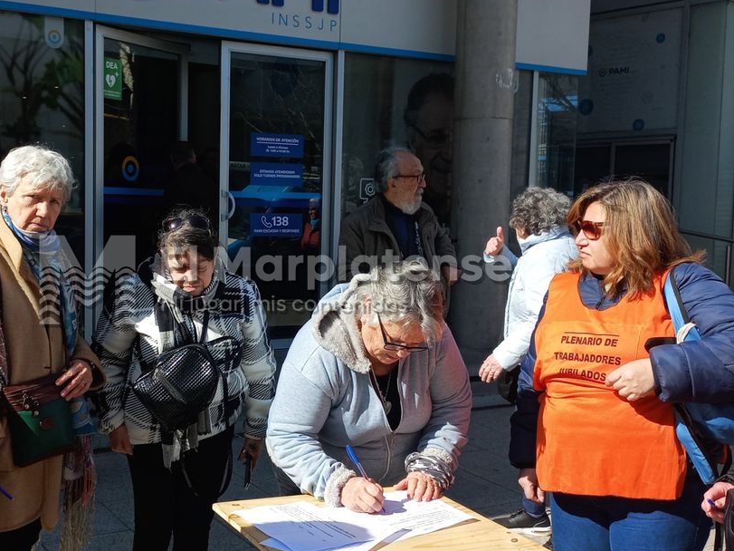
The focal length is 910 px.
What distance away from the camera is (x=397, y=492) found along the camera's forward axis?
2.70 meters

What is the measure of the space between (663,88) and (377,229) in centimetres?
653

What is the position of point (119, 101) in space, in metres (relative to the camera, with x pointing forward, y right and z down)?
(6.66, -1.84, -1.30)

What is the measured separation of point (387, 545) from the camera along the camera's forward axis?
7.59ft

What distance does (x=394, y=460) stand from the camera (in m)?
2.87

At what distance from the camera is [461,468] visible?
577 centimetres

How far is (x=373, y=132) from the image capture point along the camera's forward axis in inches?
320

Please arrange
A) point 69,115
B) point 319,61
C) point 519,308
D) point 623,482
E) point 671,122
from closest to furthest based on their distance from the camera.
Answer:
point 623,482
point 519,308
point 69,115
point 319,61
point 671,122

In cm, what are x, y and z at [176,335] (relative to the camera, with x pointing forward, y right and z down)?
(310, -66, 21)

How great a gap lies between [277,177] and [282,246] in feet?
1.88

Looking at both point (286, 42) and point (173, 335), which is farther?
point (286, 42)

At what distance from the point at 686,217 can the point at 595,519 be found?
30.9 ft

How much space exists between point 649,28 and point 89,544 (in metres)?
9.68

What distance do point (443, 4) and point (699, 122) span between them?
4.40 metres

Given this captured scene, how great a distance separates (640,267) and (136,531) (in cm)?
187

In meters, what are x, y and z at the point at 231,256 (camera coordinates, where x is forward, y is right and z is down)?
(7.30, -1.10, -0.15)

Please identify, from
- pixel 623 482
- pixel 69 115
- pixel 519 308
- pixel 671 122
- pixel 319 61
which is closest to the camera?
pixel 623 482

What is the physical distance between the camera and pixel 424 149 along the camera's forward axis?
8.44 meters

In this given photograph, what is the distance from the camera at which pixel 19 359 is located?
2832 mm

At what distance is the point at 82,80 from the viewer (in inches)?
252

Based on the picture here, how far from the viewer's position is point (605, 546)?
2803mm

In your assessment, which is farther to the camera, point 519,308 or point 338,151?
point 338,151

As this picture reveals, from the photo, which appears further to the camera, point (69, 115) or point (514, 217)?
point (69, 115)
